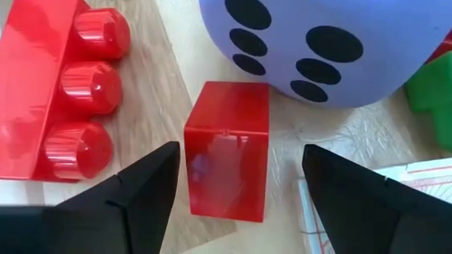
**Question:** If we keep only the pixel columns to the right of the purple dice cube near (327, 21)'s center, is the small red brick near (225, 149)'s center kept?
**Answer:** No

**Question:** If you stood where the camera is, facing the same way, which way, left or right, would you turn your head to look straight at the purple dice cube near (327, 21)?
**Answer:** Right

